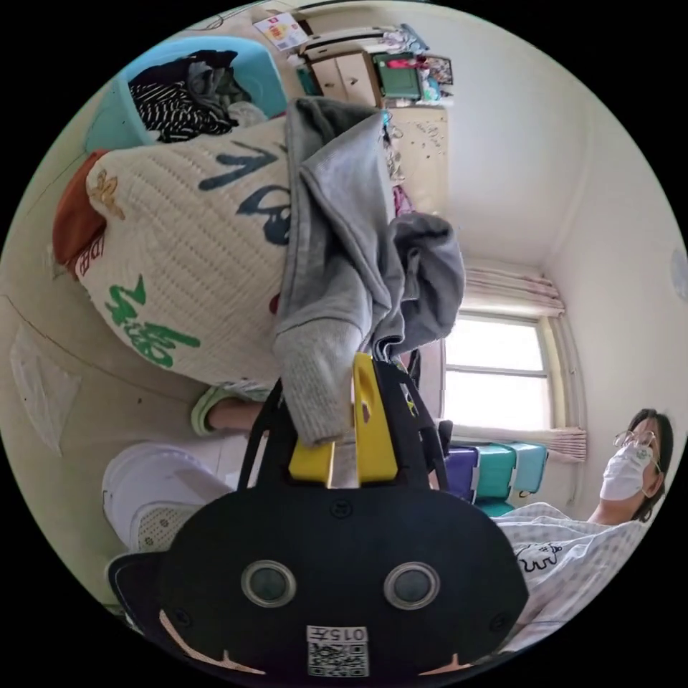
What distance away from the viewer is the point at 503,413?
6.217 feet

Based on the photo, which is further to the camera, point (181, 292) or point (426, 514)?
point (181, 292)

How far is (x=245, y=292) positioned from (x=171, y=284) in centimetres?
5.8

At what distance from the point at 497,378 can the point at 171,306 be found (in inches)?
111.20

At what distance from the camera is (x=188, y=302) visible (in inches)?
4.74

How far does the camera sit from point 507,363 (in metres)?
2.087

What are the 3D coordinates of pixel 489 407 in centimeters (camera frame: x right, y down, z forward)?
(170.0, 66.0, 196.6)

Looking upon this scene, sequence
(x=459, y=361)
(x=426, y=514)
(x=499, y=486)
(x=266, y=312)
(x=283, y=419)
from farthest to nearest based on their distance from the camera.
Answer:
1. (x=459, y=361)
2. (x=499, y=486)
3. (x=266, y=312)
4. (x=283, y=419)
5. (x=426, y=514)

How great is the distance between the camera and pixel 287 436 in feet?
0.240

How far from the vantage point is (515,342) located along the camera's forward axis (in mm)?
2140

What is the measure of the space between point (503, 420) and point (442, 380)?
952 mm

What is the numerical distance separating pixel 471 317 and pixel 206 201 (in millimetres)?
2921

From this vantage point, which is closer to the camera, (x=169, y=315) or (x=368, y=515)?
(x=368, y=515)

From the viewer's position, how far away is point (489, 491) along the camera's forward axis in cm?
102.3

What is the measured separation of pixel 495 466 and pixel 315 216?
1.734 metres

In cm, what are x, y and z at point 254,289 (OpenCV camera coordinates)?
(-6.9, -4.7, 13.9)

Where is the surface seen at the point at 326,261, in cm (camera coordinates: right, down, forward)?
(-1.6, -7.4, 15.7)

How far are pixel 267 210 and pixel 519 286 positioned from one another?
3132 millimetres

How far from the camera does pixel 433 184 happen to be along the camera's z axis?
5.477ft

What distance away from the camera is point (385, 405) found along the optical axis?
86 mm

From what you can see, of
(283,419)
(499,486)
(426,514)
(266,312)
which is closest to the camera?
(426,514)

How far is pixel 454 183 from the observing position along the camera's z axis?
160.8 cm

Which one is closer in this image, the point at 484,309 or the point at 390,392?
the point at 390,392
